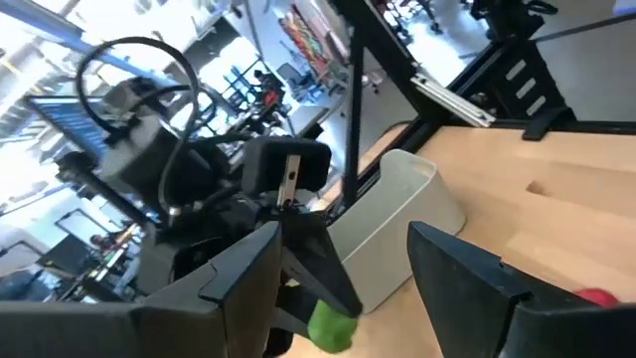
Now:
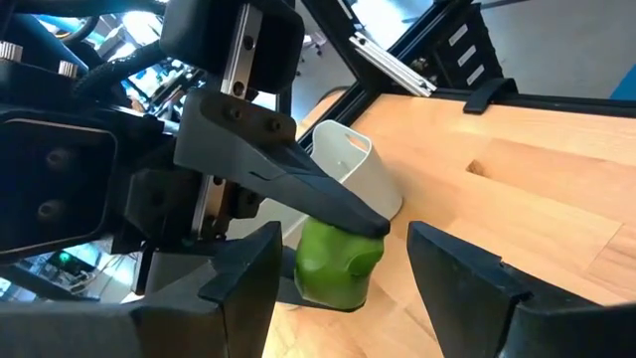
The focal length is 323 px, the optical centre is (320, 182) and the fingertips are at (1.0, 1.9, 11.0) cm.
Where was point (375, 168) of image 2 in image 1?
[438, 189]
